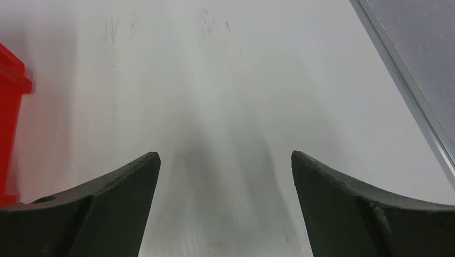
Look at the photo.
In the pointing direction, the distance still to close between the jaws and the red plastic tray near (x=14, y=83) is 49 millimeters.
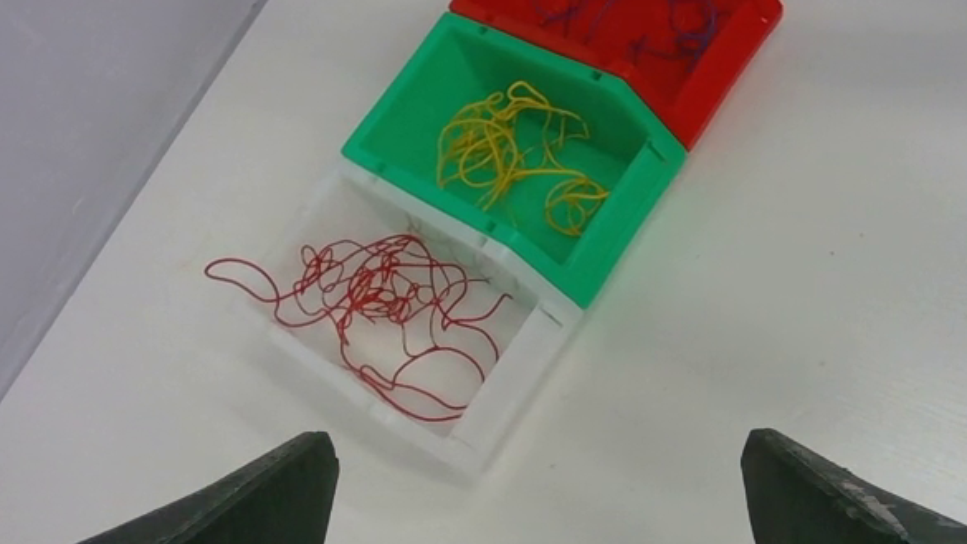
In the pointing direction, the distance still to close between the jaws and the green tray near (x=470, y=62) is 378 millimeters.
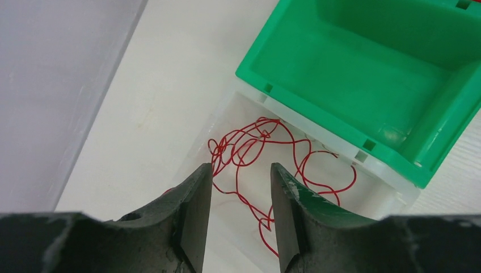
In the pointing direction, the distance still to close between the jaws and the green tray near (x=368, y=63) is 135 millimeters.
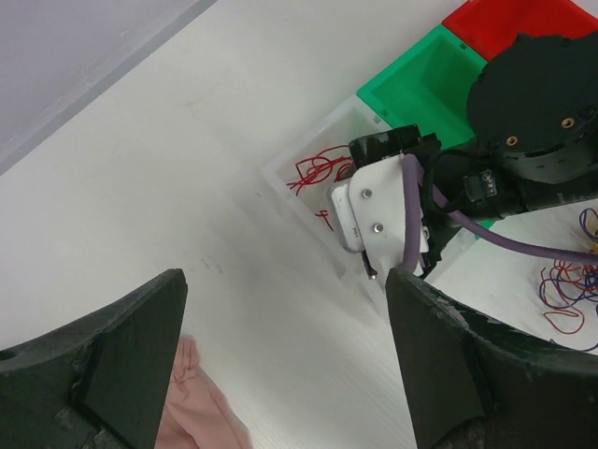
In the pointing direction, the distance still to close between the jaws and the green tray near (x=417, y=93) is 334 millimeters.
